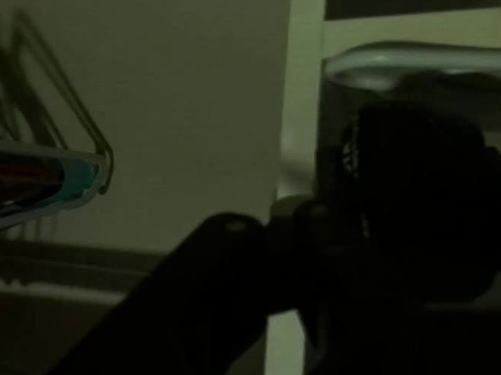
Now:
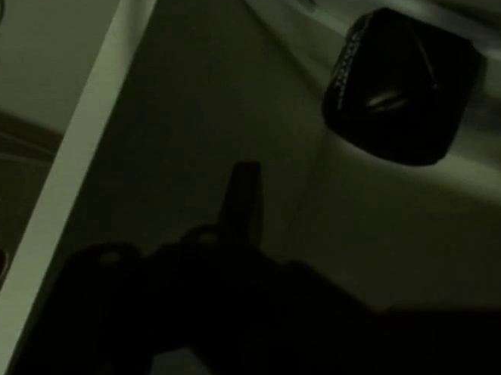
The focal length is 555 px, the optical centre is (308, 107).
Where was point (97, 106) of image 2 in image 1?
hidden
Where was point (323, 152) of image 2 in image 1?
hidden
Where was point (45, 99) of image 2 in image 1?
[173, 229]
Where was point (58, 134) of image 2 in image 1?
hidden
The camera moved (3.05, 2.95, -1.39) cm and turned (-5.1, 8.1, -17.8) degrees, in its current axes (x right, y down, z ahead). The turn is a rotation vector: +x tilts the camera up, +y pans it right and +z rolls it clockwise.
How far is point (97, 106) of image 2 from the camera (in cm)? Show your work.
Match in image 1: hidden, so can't triangulate
Estimated depth ≈ 19.4 cm
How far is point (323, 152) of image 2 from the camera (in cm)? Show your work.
Match in image 1: hidden, so can't triangulate
Estimated depth ≈ 57.3 cm
